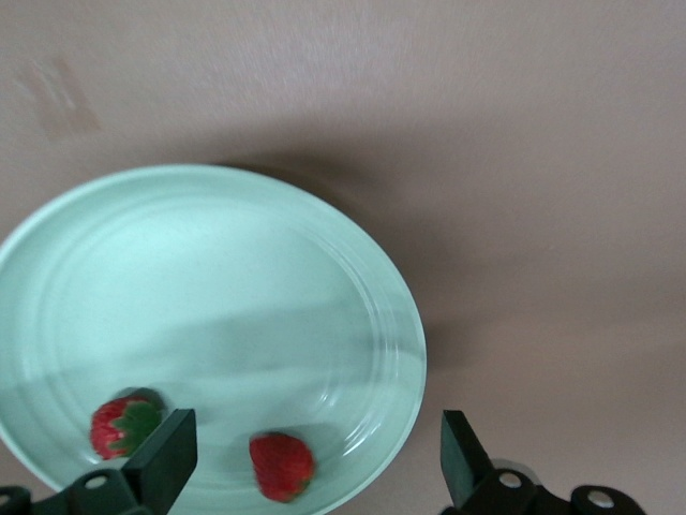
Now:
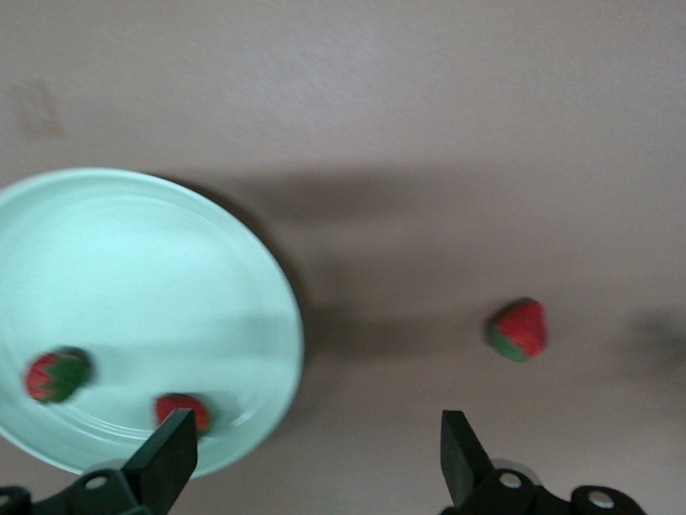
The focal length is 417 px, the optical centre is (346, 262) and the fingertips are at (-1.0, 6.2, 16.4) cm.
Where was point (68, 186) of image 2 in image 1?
[114, 193]
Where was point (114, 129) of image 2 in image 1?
[160, 110]
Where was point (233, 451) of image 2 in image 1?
[347, 493]
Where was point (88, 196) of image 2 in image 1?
[139, 204]
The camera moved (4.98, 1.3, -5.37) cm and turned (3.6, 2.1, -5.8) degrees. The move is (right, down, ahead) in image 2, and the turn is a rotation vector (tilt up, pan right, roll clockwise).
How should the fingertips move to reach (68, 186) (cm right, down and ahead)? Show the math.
Same point in image 1: (114, 193)
Lens distortion: small
Without the rotation = (114, 193) rotated by (-3.6, -2.1, 5.8) degrees = (103, 194)
Disparity in x = 103 - 68 = 35 px
Pixels from centre = 103 - 346 = -243 px
Depth = (focal length × move right - pixels from centre × move ahead) / disparity = (417 × 4.98 - (-243) × (-5.37)) / 35 = (2076.66 - 1304.91) / 35 = 771.75 / 35 = 22.1 cm
Right of the camera ≈ -15.0 cm
Down from the camera ≈ -4.1 cm
Offset = (right, down, depth) - fingertips = (-15.0, -4.1, 22.1) - (-1.0, 6.2, 16.4) = (-14.0, -10.3, 5.7) cm
Is that point where the fingertips would close? no
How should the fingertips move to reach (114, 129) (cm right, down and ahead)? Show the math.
Same point in image 1: (160, 110)
Lens distortion: small
Without the rotation = (160, 110) rotated by (-3.6, -2.1, 5.8) degrees = (161, 118)
Disparity in x = 161 - 114 = 47 px
Pixels from centre = 161 - 346 = -185 px
Depth = (focal length × move right - pixels from centre × move ahead) / disparity = (417 × 4.98 - (-185) × (-5.37)) / 47 = (2076.66 - 993.45) / 47 = 1083.21 / 47 = 23.0 cm
Right of the camera ≈ -13.0 cm
Down from the camera ≈ -7.4 cm
Offset = (right, down, depth) - fingertips = (-13.0, -7.4, 23.0) - (-1.0, 6.2, 16.4) = (-12.0, -13.6, 6.6) cm
Is that point where the fingertips would close? no
